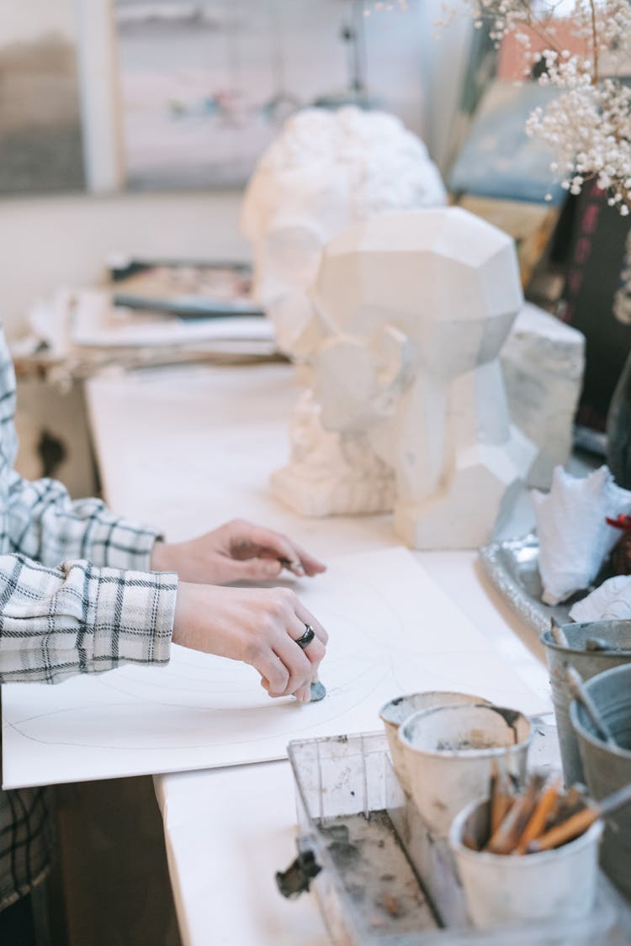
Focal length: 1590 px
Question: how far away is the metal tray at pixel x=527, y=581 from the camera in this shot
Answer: 1.66 metres

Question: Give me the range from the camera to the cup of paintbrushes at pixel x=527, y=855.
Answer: 1.06 metres

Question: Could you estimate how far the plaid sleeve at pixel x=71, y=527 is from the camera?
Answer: 1.72 metres

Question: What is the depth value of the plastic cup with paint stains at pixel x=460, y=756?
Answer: 1.13 metres

